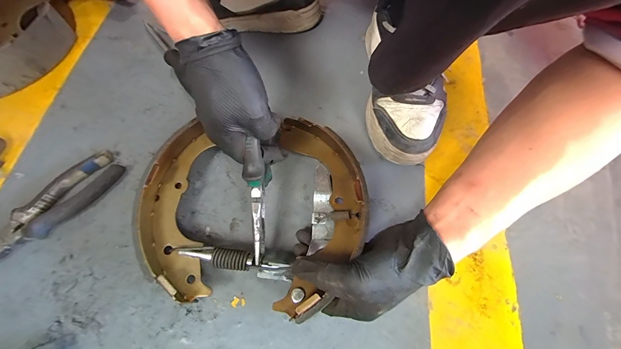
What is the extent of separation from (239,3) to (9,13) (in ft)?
1.187

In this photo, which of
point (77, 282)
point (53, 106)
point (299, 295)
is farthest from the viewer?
point (53, 106)

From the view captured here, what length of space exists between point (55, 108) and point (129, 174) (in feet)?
0.556

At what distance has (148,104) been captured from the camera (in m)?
0.419

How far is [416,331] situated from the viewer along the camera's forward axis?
309mm

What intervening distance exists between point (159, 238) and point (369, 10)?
50.2cm

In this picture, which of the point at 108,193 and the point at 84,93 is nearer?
the point at 108,193

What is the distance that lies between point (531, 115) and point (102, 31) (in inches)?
24.86

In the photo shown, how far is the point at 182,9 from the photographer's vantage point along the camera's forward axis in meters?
0.203

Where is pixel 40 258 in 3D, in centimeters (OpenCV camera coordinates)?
(-31.9, 10.0, 32.6)

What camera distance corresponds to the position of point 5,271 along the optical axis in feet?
1.045

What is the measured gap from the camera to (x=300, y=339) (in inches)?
11.98

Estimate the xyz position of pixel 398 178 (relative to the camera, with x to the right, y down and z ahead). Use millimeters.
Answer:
(125, 6, 393)

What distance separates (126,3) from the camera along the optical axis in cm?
49.8

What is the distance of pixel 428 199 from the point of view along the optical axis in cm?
36.7

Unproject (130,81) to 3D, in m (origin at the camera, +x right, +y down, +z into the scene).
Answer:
(-0.286, -0.147, 0.436)

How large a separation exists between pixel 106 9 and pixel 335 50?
41.8 cm

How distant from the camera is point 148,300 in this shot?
1.028ft

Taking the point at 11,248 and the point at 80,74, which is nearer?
the point at 11,248

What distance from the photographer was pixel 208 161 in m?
0.384

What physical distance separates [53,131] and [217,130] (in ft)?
1.049

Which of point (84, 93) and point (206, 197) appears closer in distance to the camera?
point (206, 197)

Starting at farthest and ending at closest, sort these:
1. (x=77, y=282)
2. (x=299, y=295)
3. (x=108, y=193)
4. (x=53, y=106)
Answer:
(x=53, y=106) → (x=108, y=193) → (x=77, y=282) → (x=299, y=295)
